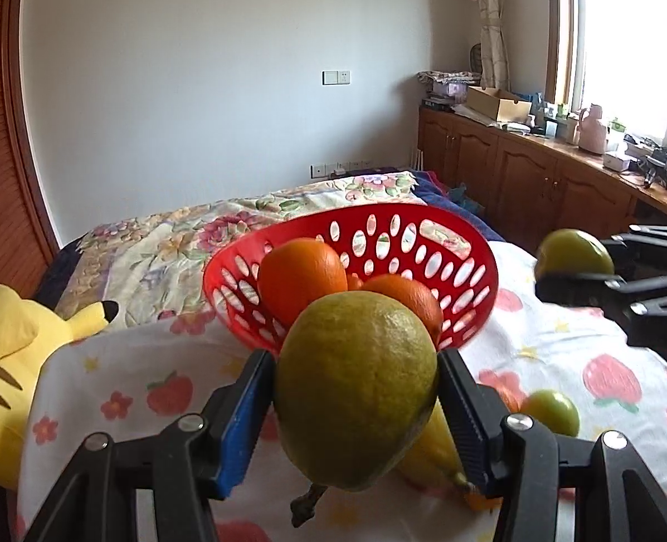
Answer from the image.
Which one is more in the foreground, the spot at pixel [327, 96] or the spot at pixel [651, 304]? Tell me briefly.
The spot at pixel [651, 304] is the nearer one.
Which of these two is further from the camera: the spot at pixel [403, 331], the spot at pixel [227, 115]? Tell me briefly.
The spot at pixel [227, 115], by depth.
From the camera, how far is the spot at pixel [549, 147]? Roughly is fine. Tell me briefly.
120cm or so.
Guess how far the spot at pixel [427, 28] is from the lens. Roughly is fine. Tell me briefly.
The spot at pixel [427, 28] sits about 176cm away.
Tell me how far into the scene the spot at pixel [373, 449] sits, measured from the camera. Roughly is fine. Tell me briefly.
Roughly 9cm from the viewpoint.
